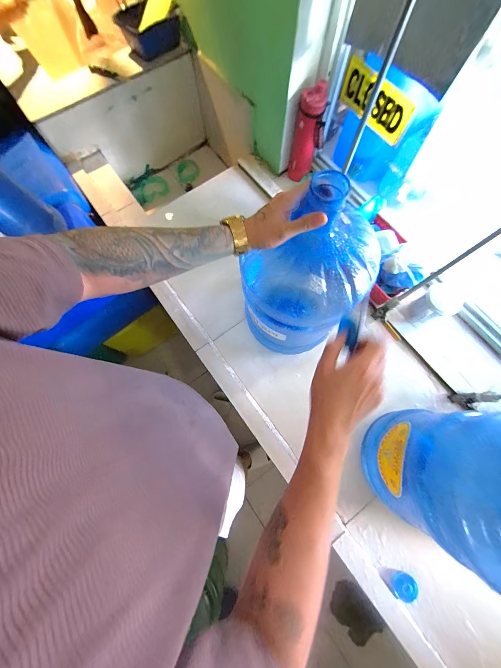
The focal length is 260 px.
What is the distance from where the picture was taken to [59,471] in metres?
0.189

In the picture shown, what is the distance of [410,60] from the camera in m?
0.581

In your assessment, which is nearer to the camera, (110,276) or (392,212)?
(110,276)

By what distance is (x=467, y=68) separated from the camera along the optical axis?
50.0 cm

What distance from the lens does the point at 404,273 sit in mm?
713

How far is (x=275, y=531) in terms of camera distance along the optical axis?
0.962ft

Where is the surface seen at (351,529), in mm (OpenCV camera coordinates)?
(251, 489, 637)

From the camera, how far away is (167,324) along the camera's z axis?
120.3cm

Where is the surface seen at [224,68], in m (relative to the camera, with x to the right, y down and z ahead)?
(-0.094, -0.953, 0.915)

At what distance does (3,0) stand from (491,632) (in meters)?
2.165

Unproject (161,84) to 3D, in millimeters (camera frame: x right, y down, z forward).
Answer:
(-319, -899, 918)

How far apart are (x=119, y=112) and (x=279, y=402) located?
1148 mm

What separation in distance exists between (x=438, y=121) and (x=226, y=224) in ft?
1.994

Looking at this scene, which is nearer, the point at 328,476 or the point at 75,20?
the point at 328,476

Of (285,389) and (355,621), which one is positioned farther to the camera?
(355,621)

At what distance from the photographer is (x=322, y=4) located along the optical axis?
0.588m

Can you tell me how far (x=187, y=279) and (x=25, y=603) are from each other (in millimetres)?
827

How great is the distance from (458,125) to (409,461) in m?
0.753

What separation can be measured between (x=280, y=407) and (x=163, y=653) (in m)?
0.579

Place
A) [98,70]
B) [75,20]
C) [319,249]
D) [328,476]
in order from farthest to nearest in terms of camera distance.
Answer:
[75,20] → [98,70] → [319,249] → [328,476]

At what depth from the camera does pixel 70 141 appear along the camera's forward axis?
0.880 meters

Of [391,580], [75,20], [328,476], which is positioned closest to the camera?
[328,476]

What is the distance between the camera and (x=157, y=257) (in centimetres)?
34.5
